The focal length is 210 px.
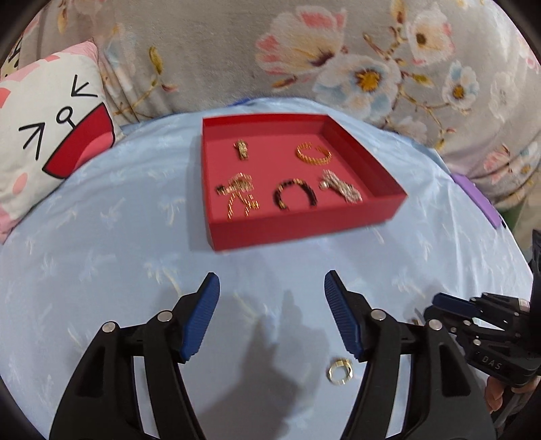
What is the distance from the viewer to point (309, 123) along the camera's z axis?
374 millimetres

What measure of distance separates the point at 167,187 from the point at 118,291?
0.532 feet

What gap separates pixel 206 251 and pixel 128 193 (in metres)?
0.16

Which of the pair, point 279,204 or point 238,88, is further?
point 238,88

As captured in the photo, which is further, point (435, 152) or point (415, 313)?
point (435, 152)

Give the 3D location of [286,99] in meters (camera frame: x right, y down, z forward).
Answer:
(0.035, -0.273, 0.417)

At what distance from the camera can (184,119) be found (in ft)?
1.27

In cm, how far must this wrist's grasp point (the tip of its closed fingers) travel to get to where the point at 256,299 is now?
5.6

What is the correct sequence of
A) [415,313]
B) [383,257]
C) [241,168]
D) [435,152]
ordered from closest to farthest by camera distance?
1. [415,313]
2. [383,257]
3. [241,168]
4. [435,152]

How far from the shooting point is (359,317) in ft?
0.24

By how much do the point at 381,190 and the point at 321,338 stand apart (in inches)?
8.69

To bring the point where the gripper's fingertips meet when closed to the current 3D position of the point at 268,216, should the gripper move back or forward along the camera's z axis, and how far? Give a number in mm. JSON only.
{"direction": "forward", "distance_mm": 50}

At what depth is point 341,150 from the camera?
0.35 metres

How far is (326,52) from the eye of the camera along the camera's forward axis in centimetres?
31.8

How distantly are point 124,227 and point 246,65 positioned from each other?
38.4 centimetres

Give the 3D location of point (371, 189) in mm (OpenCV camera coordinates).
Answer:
(155, -47, 292)

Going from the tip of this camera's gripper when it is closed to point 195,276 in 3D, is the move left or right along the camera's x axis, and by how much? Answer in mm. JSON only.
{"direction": "left", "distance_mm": 70}

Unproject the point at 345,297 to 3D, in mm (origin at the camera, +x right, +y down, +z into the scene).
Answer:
(35, 36, 88)

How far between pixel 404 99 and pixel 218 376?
637mm

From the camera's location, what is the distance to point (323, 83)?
0.39 metres

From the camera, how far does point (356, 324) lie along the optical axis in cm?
6.9

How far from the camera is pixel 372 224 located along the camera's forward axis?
0.26 meters

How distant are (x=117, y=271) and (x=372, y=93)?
1.922 feet

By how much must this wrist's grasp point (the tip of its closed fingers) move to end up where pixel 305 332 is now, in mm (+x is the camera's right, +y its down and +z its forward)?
(30, 60, 24)

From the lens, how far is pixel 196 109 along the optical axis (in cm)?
41.5

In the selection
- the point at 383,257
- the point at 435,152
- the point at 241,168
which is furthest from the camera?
the point at 435,152

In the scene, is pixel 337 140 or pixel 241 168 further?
pixel 337 140
